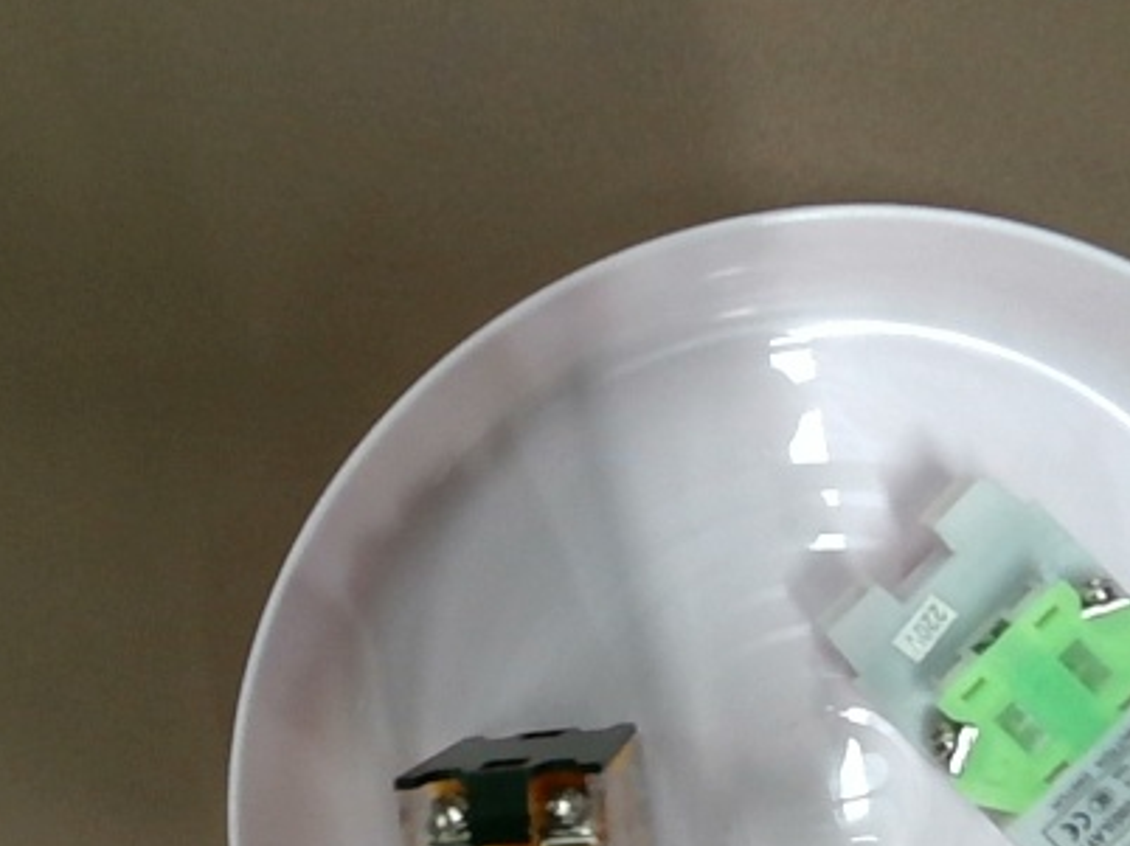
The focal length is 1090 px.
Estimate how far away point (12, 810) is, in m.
0.179
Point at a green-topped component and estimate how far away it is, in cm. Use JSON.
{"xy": [1055, 678], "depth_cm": 14.6}
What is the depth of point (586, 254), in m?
0.166
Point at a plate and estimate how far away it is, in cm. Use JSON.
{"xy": [600, 521], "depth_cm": 16.9}
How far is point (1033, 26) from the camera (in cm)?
16.2
